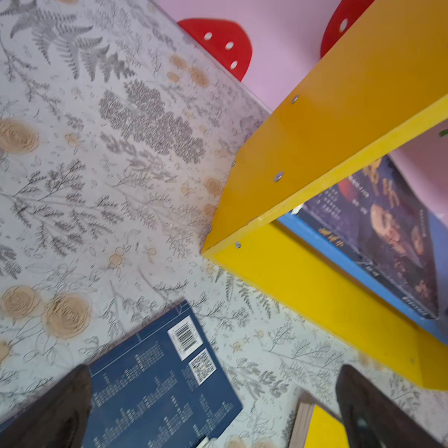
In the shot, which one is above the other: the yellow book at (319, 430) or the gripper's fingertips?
The gripper's fingertips appear above the yellow book at (319, 430) in the shot.
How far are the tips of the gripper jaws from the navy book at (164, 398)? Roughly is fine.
About 19cm from the navy book at (164, 398).
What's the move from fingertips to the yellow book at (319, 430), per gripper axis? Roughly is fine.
13cm to the right, 25cm down and 11cm forward.
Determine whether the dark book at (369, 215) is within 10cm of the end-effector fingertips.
no
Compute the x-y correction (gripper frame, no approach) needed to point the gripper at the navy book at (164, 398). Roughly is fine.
It's 5cm to the left and 16cm down in the gripper's frame.
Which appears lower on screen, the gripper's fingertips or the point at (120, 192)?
In the camera image, the gripper's fingertips appear lower than the point at (120, 192).
